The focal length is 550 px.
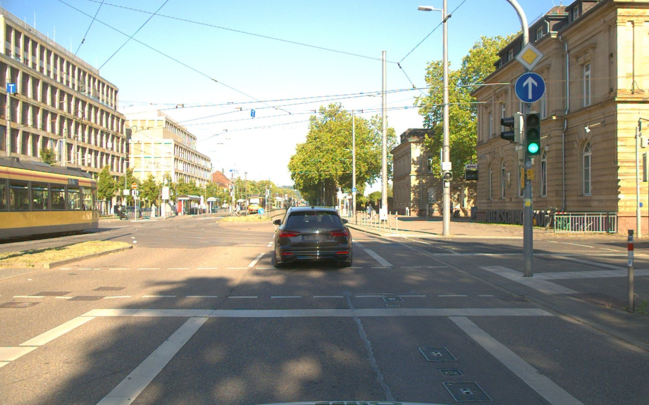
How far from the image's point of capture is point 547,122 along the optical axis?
31289 millimetres

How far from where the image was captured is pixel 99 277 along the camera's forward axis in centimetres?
1147

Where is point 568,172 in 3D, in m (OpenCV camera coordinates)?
(13.06, -1.40, 29.93)

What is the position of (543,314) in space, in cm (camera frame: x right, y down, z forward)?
(297, 152, 757)

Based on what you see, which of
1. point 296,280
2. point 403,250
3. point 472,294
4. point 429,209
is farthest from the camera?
point 429,209

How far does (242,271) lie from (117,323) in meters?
5.40

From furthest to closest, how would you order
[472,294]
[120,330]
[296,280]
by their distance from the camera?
[296,280] > [472,294] > [120,330]

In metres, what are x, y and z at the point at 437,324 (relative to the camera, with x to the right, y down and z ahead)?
(1.37, 1.53, 6.94)

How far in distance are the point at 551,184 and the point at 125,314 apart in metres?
28.0

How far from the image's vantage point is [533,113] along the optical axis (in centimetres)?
3349

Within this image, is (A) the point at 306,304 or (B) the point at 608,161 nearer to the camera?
(A) the point at 306,304

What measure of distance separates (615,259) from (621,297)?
17.9 ft

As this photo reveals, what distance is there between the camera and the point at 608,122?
25.8 meters

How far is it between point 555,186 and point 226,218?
100 feet

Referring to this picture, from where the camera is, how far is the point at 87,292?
9.48 metres

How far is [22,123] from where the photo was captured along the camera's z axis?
71606 mm

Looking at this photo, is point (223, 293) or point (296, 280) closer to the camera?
point (223, 293)

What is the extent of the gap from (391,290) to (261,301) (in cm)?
243

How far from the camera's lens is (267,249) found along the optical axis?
18036mm

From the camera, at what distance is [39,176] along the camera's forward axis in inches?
974

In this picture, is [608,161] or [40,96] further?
[40,96]

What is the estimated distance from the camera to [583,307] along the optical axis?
7918 mm

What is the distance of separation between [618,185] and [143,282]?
2229 cm
